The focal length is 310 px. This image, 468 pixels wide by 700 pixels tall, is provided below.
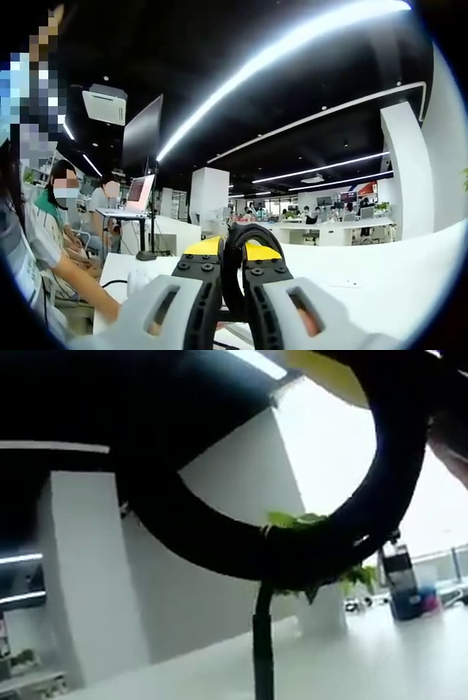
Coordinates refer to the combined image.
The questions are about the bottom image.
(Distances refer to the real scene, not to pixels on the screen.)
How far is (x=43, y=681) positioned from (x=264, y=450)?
2600 mm

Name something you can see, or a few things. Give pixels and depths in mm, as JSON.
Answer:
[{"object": "potted plant", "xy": [323, 615], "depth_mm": 756}]

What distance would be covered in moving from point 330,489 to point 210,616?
1664 mm

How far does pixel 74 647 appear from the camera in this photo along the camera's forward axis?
221.3 centimetres

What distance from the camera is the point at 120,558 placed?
9.214ft

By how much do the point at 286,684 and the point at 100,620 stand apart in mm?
2461

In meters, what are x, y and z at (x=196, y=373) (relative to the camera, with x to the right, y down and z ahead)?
(-0.319, -1.321, 2.429)

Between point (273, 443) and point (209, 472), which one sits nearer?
point (273, 443)

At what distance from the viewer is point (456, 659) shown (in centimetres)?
28.6

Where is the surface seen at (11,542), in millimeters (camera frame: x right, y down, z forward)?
(-3161, 5, 3646)

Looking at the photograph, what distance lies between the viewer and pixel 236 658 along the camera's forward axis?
73.8 centimetres

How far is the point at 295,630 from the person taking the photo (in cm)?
97.8

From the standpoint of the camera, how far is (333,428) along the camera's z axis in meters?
2.380

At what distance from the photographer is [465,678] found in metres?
0.226

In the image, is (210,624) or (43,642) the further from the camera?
(43,642)

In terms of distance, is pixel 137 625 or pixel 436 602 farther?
pixel 137 625

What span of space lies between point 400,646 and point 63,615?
2.630m

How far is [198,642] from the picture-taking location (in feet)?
10.106
